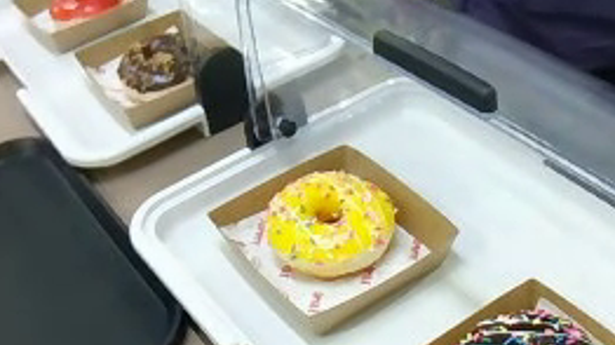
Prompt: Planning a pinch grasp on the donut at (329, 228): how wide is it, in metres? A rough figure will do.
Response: about 0.09 metres

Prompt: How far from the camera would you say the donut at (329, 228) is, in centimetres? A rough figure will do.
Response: about 60 centimetres

